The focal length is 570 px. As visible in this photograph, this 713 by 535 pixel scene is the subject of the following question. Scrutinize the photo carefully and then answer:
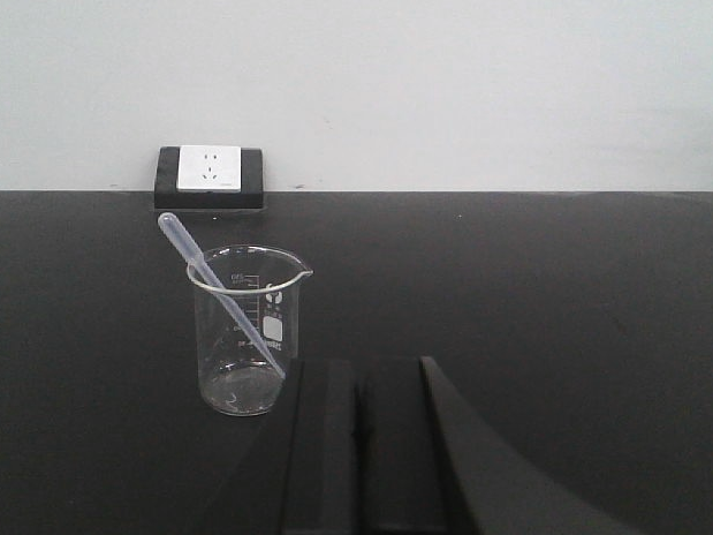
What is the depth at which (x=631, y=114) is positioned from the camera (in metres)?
0.90

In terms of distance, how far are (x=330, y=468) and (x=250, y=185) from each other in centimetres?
73.7

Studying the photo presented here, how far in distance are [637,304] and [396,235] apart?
27.9 centimetres

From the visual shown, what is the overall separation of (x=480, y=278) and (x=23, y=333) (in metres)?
0.43

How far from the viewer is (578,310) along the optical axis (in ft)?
1.79

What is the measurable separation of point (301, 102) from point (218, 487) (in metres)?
0.61

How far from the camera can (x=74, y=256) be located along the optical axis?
24.18 inches

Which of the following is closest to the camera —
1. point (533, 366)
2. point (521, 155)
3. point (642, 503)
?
point (642, 503)

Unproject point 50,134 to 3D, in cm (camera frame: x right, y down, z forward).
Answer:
(-42.4, -18.5, 79.1)

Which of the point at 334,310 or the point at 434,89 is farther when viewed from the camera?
the point at 434,89

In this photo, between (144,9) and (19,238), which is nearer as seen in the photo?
(19,238)

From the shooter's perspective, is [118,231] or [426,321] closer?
[426,321]

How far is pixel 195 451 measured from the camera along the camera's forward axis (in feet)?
1.16

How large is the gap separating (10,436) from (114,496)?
9.3cm

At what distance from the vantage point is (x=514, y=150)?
2.929 ft

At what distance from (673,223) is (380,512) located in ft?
2.83

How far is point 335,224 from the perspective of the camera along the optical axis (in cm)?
74.0

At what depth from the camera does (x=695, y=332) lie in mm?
520

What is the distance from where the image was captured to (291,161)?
854mm

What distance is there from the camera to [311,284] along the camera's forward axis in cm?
57.5

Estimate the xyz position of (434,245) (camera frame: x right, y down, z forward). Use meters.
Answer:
(0.095, -0.027, 0.686)

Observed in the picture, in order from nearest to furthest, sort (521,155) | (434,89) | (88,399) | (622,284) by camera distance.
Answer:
(88,399) < (622,284) < (434,89) < (521,155)

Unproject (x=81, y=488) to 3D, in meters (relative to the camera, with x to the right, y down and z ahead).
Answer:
(-0.154, 0.123, 0.325)
